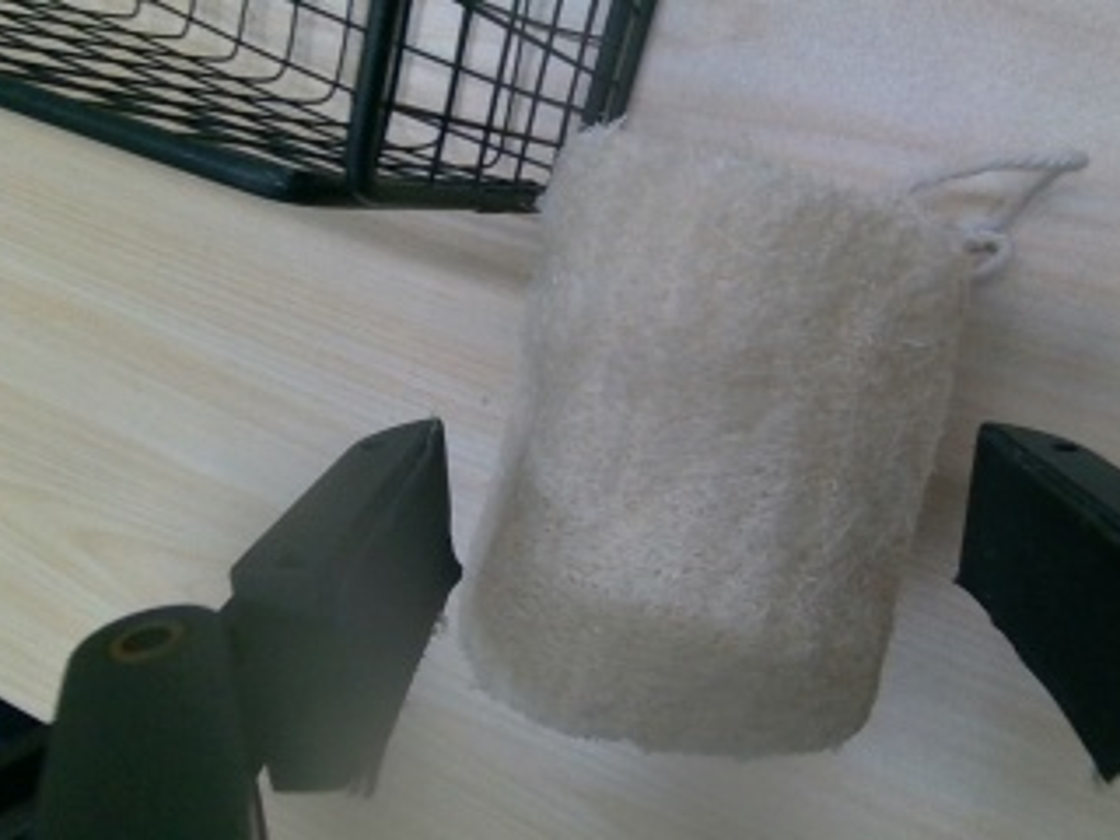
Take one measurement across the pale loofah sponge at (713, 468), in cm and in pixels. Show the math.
Actual size ≈ 6.3 cm
Opposite edges: (658, 746), (774, 166)
Apparent size = sqrt((774 - 658)^2 + (746 - 166)^2) = 591 px
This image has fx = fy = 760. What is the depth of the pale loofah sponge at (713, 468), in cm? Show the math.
Depth = focal length * actual size / apparent size = 760 * 6.3 / 591 = 8.1 cm
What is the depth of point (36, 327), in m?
0.199
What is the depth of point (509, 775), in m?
0.190
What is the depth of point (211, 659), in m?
0.061
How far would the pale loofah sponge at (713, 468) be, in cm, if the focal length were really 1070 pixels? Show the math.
Depth = focal length * actual size / apparent size = 1070 * 6.3 / 591 = 11.4 cm
